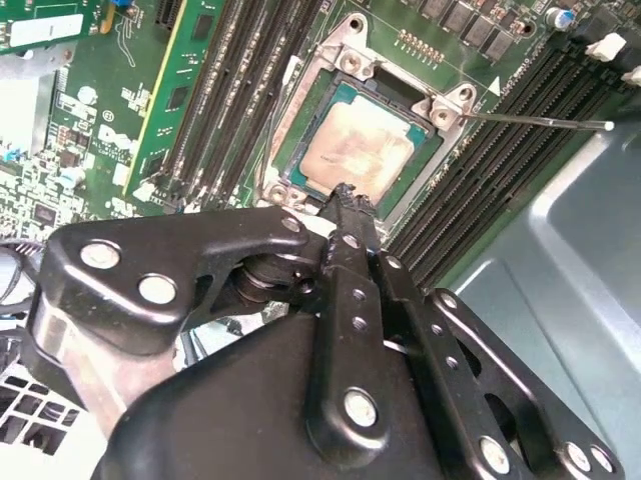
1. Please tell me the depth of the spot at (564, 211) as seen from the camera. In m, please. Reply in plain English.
Looks like 0.184 metres.
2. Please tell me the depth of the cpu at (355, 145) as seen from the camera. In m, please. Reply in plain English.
Looks like 0.180 metres.
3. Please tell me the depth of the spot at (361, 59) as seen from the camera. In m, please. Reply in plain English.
Looks like 0.162 metres.
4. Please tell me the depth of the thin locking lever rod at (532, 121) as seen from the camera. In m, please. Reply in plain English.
Looks like 0.134 metres.
